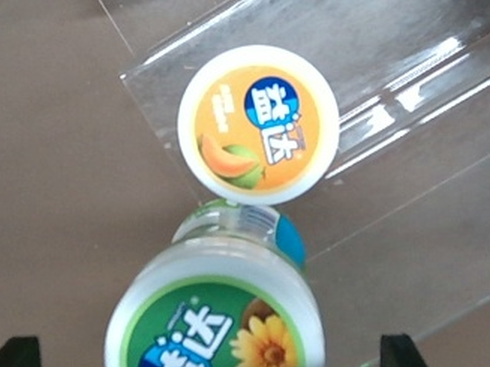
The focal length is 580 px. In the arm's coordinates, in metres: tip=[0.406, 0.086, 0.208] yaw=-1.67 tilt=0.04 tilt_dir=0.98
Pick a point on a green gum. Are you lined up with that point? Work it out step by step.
Green gum: at (215, 366)
Where the gripper would land: (216, 341)
Gap right in the picture ≈ 0.001 m
Gap up in the picture ≈ 0.000 m
Picture right, in the arm's axes = (cos(yaw), sin(yaw)) = (cos(-1.67), sin(-1.67)) = (-0.099, -0.995)
Picture up, in the arm's axes = (-sin(yaw), cos(yaw)) = (0.995, -0.099)
Move = gap right · picture right + gap up · picture up = 0.001 · (-0.099, -0.995) + 0.000 · (0.995, -0.099) = (0.000, -0.001) m
Goal = tip + move = (0.406, 0.086) + (0.000, -0.001) = (0.406, 0.085) m
Distance to move = √(0.000² + (-0.001)²) = 0.001 m
Lined up (within 0.02 m)? 0.001 < 0.02, so yes
